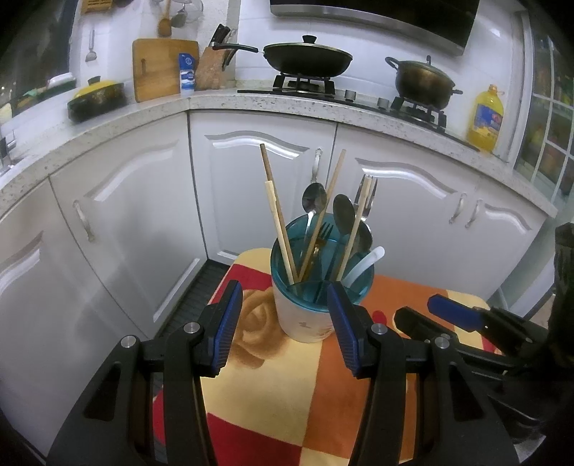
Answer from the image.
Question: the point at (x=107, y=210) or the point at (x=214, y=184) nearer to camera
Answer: the point at (x=107, y=210)

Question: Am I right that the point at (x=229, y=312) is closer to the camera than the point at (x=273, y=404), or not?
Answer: yes

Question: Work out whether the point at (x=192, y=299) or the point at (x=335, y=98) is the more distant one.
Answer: the point at (x=192, y=299)

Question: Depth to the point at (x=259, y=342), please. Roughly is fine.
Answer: roughly 286 mm

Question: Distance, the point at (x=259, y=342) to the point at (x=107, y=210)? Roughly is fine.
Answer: roughly 447 mm

